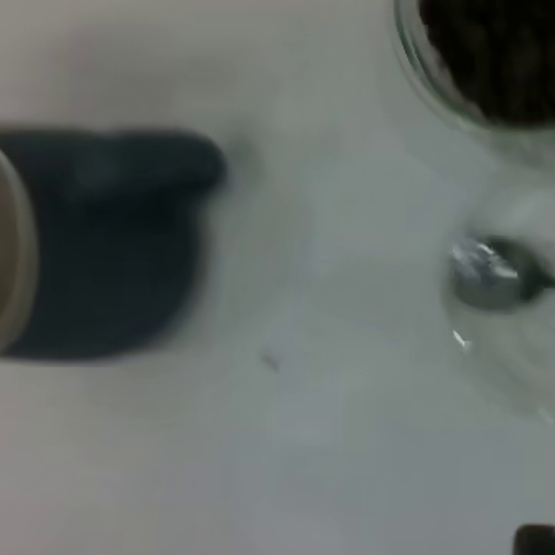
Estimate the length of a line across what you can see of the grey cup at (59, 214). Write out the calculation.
Physical size ≈ 8.6 cm
Endpoints: (56, 361), (62, 129)
Apparent size = √((62 - 56)² + (361 - 129)²) = 232 px
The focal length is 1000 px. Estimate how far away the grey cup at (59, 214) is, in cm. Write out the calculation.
Depth = focal length · physical size / apparent size = 1000 · 8.6 / 232 = 37.1 cm
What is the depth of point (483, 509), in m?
0.361
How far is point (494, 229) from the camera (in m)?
0.352
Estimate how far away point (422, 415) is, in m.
0.372
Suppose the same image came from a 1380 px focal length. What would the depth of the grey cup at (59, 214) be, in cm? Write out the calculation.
Depth = focal length · physical size / apparent size = 1380 · 8.6 / 232 = 51.2 cm
